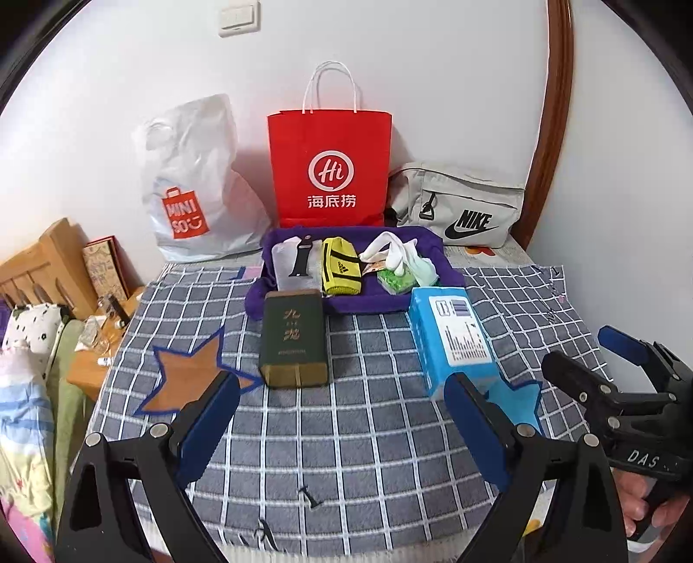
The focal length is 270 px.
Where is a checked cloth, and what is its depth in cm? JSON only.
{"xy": [347, 433], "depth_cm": 28.3}
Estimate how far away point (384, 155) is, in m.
0.45
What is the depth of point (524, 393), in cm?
30.1
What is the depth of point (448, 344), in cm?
30.9
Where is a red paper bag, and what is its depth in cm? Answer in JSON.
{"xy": [331, 169], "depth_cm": 46.1}
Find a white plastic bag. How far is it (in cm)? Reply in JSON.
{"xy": [191, 182], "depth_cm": 36.2}
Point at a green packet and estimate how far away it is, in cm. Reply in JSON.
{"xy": [395, 280], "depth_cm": 43.1}
